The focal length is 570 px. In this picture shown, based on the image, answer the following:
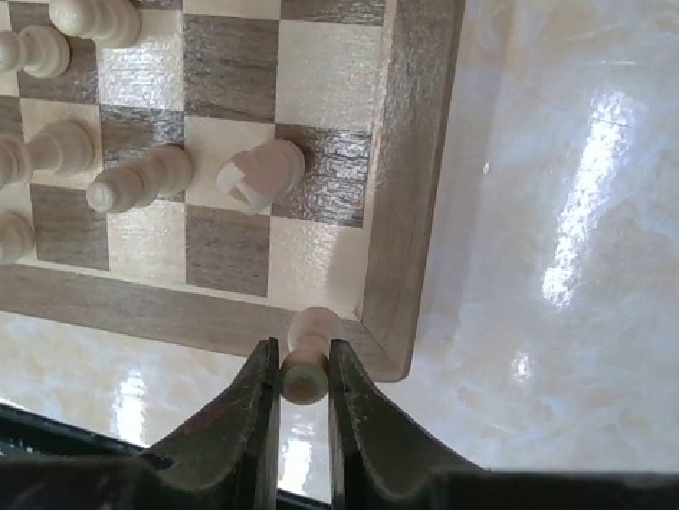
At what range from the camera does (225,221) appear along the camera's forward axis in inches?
7.53

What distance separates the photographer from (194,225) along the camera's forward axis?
194mm

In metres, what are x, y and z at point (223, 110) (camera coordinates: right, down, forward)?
(-0.037, -0.046, 0.179)

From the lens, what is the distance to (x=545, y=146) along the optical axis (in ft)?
0.62

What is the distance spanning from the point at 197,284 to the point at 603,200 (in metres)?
0.14

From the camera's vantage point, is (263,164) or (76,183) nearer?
(263,164)

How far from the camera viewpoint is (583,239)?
0.20m

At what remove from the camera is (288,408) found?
0.24 metres

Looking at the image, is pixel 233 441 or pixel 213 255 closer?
pixel 233 441

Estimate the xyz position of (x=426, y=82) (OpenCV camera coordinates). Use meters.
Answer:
(0.025, -0.050, 0.166)

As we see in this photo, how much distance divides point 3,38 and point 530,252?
0.18 meters

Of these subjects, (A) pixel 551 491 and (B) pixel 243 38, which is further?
(B) pixel 243 38

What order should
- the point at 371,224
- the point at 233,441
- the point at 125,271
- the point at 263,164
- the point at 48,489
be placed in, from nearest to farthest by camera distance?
the point at 48,489 < the point at 233,441 < the point at 263,164 < the point at 371,224 < the point at 125,271

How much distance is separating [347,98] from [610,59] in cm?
8.3

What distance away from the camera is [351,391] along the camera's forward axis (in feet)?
0.34

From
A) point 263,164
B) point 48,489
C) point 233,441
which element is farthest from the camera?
point 263,164

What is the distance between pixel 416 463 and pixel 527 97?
0.15 meters

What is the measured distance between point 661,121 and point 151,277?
0.18 m

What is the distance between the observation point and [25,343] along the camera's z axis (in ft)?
0.84

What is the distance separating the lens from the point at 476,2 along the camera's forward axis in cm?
18.0

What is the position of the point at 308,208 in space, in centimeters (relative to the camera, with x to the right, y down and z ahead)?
(-1.0, -1.5, 18.4)

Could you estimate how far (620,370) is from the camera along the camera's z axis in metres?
0.21

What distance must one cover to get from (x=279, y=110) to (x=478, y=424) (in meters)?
0.14
